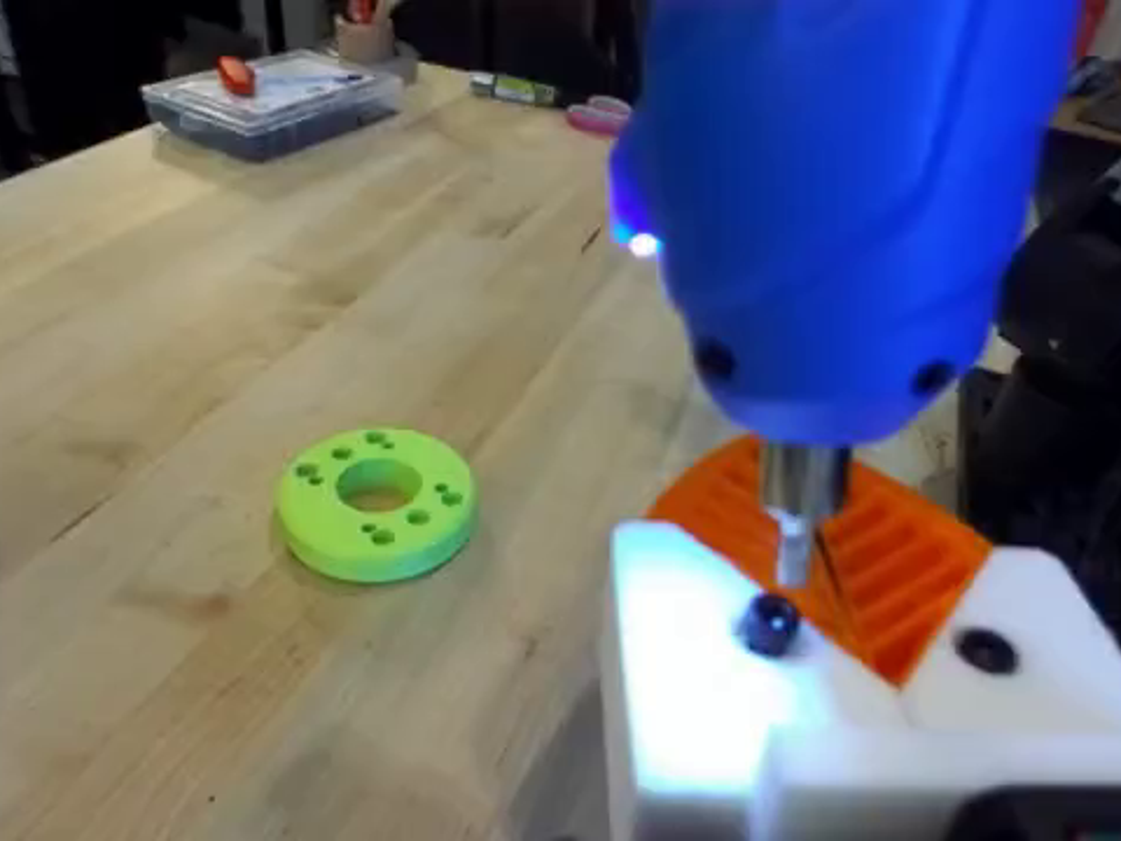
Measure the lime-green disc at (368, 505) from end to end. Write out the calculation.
True size: about 8.6 cm
Endpoints: (276, 505), (475, 505)
Size in pixels = 475 - 276 = 199 px
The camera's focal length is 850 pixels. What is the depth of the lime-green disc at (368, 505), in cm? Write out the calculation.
Distance = focal length * true size / size in pixels = 850 * 8.6 / 199 = 36.7 cm
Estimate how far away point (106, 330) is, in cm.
49.7
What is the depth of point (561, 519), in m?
0.41
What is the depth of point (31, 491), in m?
0.39
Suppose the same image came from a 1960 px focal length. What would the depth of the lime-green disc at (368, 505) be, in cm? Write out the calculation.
Distance = focal length * true size / size in pixels = 1960 * 8.6 / 199 = 84.7 cm
